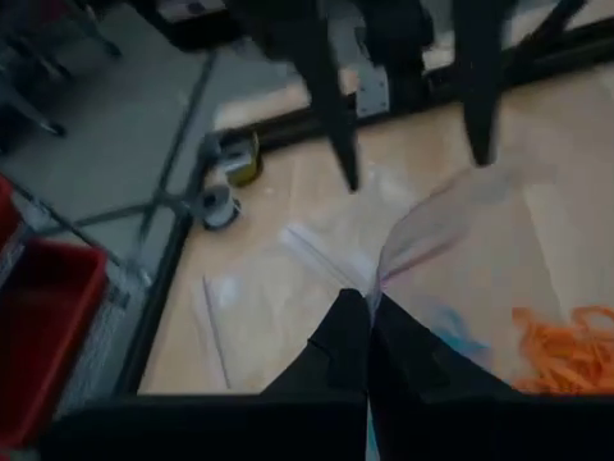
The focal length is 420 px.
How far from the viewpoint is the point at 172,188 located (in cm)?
217.4

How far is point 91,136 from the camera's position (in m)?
3.010

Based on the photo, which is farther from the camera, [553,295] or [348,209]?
[348,209]

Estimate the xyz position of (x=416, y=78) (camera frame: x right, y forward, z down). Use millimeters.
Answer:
(155, 580, -215)

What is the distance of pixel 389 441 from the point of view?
77 millimetres

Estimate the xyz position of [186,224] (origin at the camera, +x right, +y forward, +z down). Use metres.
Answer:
(-0.188, 0.657, -0.009)

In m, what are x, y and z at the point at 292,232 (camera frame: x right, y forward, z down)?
(-0.019, 0.569, 0.003)

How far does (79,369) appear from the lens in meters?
1.248

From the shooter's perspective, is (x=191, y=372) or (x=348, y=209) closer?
(x=191, y=372)

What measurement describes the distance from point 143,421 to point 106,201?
257.2 centimetres

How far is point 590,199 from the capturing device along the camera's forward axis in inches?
16.44

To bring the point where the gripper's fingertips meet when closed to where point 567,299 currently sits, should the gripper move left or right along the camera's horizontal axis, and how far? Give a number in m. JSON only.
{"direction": "right", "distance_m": 0.225}

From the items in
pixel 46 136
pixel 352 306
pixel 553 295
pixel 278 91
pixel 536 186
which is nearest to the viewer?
pixel 352 306

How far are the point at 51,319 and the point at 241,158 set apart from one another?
105.8 centimetres

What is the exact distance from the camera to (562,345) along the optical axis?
337 millimetres

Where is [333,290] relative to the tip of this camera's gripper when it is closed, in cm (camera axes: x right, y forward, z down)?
(1.5, 37.4, 5.0)

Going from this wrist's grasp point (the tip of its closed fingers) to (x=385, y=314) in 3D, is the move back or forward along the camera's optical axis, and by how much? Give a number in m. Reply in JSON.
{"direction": "back", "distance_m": 0.021}

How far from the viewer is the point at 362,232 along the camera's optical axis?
518 mm

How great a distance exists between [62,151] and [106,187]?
2.903 feet

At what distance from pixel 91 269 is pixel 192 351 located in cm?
106.0

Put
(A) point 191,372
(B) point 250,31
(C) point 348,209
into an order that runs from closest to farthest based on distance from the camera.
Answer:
(B) point 250,31, (A) point 191,372, (C) point 348,209

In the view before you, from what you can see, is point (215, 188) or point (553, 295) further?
point (215, 188)

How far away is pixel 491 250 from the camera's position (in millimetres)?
430

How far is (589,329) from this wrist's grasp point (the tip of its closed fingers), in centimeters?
33.2

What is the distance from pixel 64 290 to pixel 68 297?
48 millimetres

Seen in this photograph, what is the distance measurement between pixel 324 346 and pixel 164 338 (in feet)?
1.711

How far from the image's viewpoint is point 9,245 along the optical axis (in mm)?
1125
